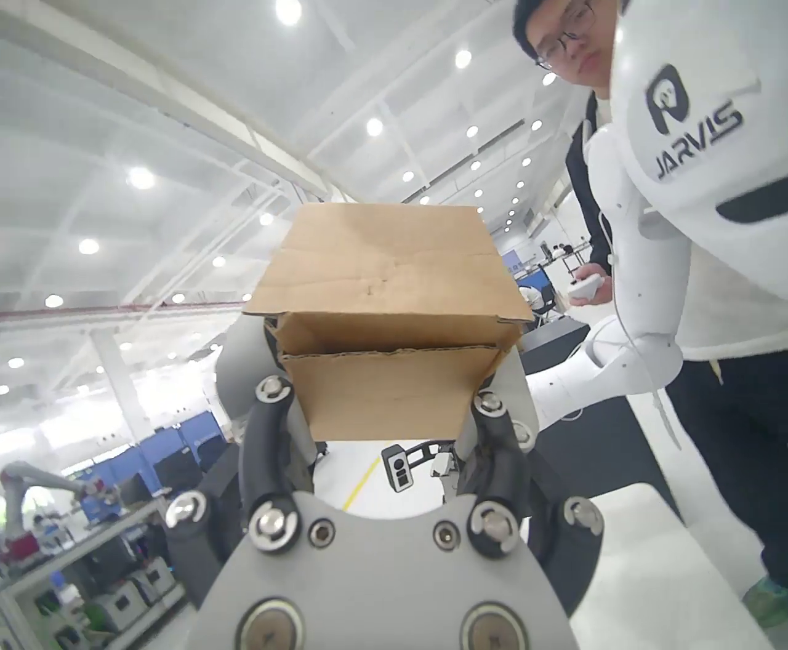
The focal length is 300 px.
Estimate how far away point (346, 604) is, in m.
0.049
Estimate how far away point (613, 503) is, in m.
0.554
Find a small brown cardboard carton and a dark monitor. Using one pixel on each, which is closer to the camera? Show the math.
Small brown cardboard carton: pixel (398, 308), depth ≈ 8.4 cm
Dark monitor: pixel (179, 473), depth ≈ 261.6 cm
Compare the depths: 8.4 < 261.6
Closer to the camera: small brown cardboard carton
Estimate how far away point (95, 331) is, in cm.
502.5
